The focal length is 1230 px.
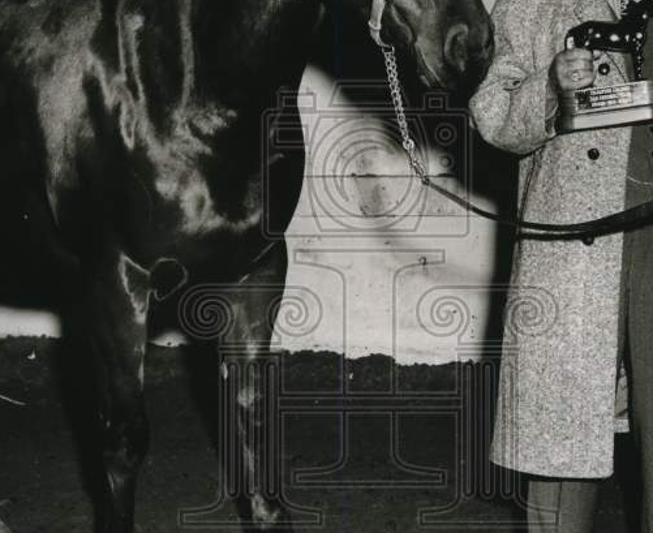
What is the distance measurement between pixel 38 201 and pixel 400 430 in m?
2.15

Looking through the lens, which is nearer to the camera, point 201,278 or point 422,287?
point 201,278

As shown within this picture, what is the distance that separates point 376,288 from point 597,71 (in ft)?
10.0

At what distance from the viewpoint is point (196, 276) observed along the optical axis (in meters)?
3.49

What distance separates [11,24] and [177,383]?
245 centimetres

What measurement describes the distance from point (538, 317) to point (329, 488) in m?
1.79

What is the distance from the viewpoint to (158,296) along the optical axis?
3582 millimetres

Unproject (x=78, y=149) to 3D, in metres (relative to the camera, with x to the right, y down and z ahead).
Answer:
(-0.70, -0.33, 3.50)

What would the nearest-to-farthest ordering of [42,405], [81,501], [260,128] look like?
[260,128], [81,501], [42,405]

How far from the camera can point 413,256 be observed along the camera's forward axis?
19.2ft

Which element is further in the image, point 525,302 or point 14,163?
point 14,163

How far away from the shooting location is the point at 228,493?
425cm

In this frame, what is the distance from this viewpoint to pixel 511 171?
5.60m

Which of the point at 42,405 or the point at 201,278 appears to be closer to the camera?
the point at 201,278

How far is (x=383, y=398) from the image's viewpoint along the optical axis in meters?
5.70

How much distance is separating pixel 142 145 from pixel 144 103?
0.12 m

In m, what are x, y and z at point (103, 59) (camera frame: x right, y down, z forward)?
(-0.63, -0.59, 3.46)

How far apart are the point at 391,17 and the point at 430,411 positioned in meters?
2.87

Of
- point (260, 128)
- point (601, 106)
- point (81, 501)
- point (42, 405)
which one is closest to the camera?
point (601, 106)

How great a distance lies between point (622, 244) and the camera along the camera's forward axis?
3.05 metres

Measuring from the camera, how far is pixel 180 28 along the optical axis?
3.37 meters

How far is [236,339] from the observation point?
145 inches

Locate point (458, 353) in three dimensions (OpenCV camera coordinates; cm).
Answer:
(63, 41, 583)
